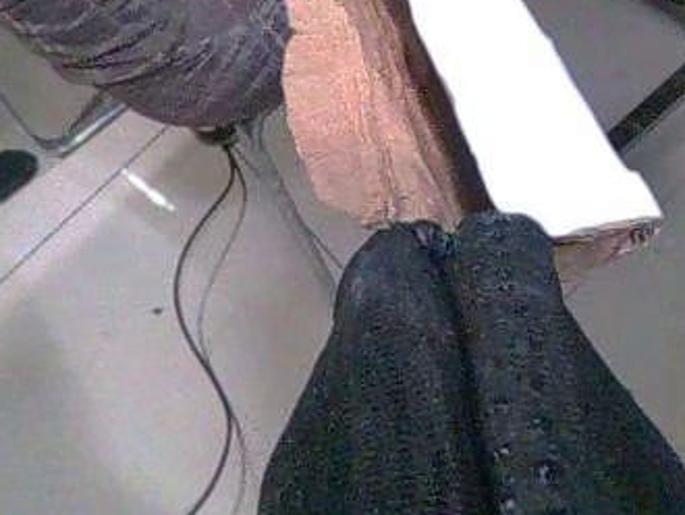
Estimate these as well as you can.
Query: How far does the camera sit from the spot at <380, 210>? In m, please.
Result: Approximately 0.113 meters.
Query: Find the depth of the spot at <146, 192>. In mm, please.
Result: The depth is 1014 millimeters.
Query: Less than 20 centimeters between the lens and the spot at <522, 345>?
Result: yes
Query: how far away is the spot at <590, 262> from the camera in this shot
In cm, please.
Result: It's roughly 11.0 centimeters from the lens.
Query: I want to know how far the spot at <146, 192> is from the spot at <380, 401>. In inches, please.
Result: Close to 38.6 inches.
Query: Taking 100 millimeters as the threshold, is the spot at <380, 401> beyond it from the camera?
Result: no
